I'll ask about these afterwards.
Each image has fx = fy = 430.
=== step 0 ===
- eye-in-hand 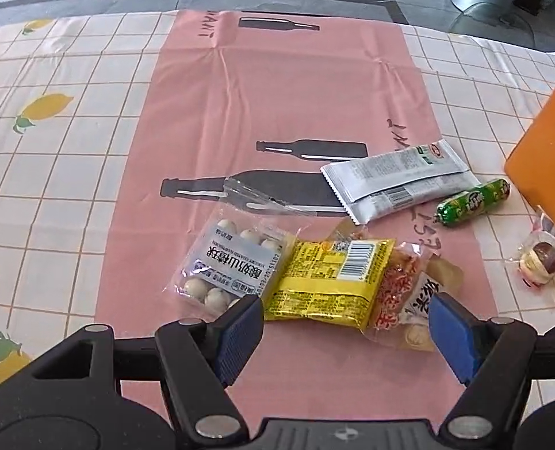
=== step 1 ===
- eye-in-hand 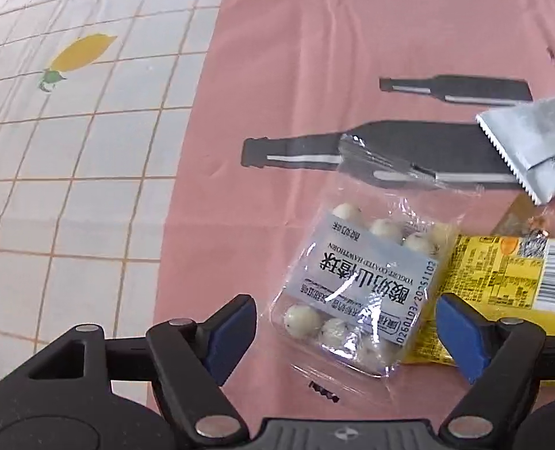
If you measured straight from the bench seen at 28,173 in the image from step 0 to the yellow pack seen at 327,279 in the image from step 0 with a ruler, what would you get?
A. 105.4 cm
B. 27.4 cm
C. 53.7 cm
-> B. 27.4 cm
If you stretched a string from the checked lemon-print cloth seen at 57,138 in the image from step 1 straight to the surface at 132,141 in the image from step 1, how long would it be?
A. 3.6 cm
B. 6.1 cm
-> B. 6.1 cm
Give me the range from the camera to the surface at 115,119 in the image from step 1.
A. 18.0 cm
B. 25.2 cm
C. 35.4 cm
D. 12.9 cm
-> B. 25.2 cm
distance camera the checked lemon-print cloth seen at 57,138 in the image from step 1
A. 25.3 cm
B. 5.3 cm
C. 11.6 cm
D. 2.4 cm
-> A. 25.3 cm
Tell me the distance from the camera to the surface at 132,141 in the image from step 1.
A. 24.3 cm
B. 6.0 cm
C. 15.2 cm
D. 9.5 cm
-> A. 24.3 cm
